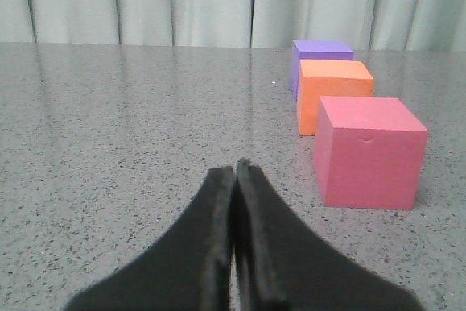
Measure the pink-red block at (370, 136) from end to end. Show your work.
Actual size: about 8.3 cm
Edges: (368, 207), (372, 97)
Apparent size = sqrt((372 - 368)^2 + (207 - 97)^2) = 110 px
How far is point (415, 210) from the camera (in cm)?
27.3
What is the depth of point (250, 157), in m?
0.343
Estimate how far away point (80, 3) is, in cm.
70.1
